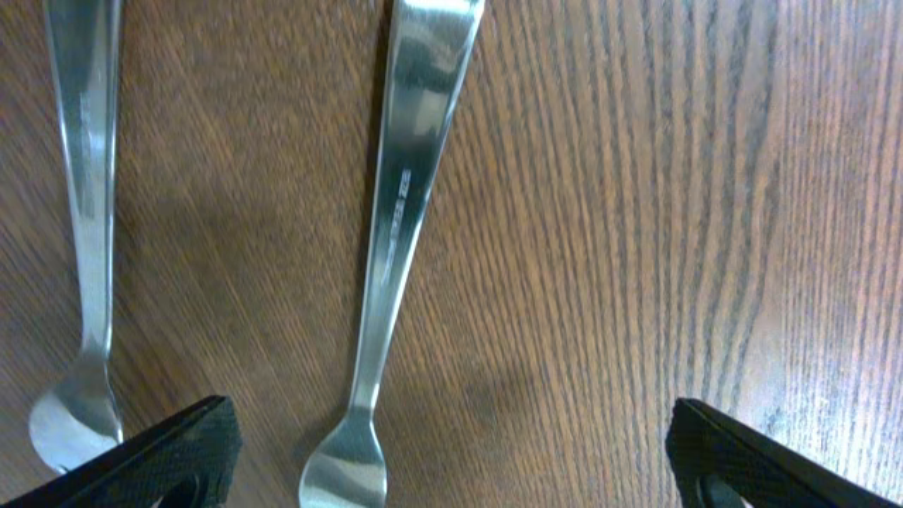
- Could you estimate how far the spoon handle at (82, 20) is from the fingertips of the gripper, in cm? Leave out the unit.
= 12.1
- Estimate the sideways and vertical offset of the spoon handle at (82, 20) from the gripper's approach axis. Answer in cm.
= left by 8.3, then up by 7.6
